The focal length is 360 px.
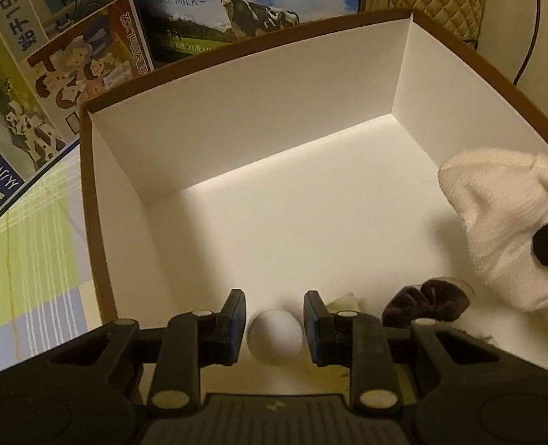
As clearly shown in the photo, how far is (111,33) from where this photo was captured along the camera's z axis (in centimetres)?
27.6

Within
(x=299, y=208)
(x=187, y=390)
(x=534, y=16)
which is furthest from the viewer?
(x=534, y=16)

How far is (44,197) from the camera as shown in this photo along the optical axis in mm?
295

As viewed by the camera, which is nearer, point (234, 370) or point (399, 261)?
point (234, 370)

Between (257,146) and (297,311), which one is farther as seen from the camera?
(257,146)

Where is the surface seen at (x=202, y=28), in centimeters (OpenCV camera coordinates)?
(-7.2, -19.4, 31.4)

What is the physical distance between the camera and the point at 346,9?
0.233 metres

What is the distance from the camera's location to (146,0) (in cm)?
30.5

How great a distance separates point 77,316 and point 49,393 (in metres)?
0.216

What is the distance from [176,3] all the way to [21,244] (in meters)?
0.277

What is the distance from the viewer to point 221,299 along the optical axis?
0.788 ft

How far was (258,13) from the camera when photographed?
0.272 metres

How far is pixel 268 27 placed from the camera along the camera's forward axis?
0.281 meters

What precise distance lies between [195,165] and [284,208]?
77 mm

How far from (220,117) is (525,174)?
193 mm

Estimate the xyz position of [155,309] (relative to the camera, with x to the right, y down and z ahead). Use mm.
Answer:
(-66, 49, 188)

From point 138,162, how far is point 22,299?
162 mm

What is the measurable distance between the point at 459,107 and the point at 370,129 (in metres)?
0.095

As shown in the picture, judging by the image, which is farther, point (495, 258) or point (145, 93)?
point (145, 93)

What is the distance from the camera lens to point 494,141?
0.207 m

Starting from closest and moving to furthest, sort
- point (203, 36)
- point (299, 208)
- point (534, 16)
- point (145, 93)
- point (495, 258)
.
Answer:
1. point (495, 258)
2. point (145, 93)
3. point (299, 208)
4. point (203, 36)
5. point (534, 16)

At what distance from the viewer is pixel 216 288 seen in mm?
244

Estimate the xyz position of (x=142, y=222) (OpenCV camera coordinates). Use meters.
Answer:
(-0.095, 0.000, 0.246)
